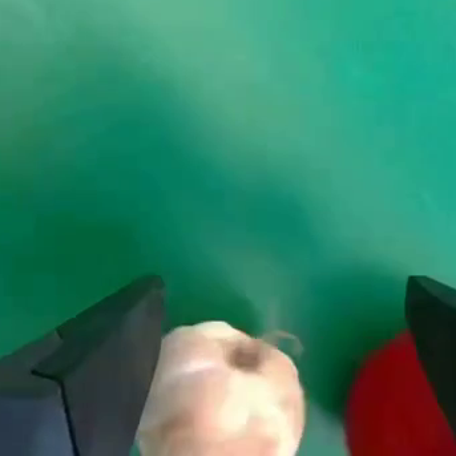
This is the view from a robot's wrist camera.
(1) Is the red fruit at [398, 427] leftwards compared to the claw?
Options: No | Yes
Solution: No
